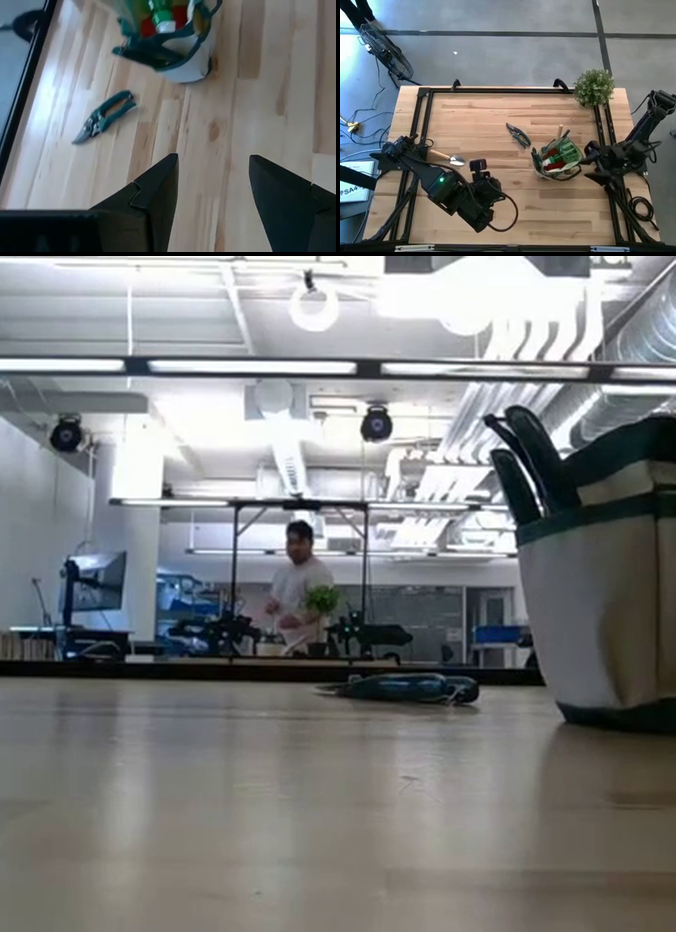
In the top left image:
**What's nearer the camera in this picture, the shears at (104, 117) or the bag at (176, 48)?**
The bag

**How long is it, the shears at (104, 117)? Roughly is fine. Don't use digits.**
Sixteen centimetres

